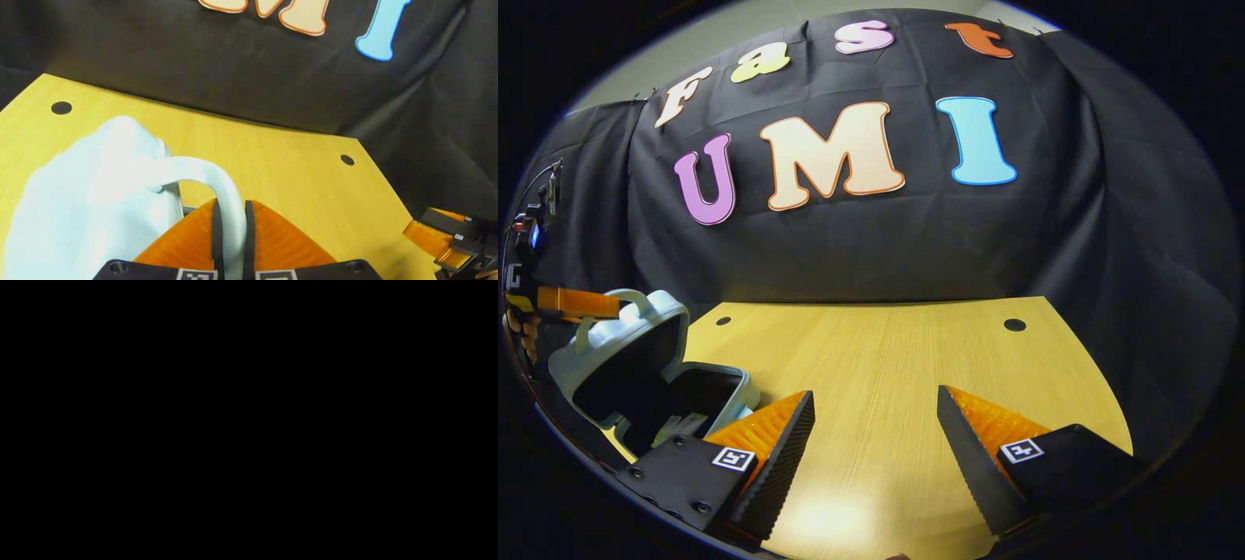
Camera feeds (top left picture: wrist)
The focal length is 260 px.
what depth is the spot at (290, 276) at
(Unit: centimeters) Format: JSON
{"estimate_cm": 7.5}

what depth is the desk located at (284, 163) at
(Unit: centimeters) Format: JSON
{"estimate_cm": 65.1}

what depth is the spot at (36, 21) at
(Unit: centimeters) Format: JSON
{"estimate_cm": 37.7}

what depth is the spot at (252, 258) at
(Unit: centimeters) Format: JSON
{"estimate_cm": 9.3}

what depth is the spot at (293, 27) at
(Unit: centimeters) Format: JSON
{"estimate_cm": 55.7}

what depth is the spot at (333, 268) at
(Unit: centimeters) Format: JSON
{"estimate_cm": 7.7}

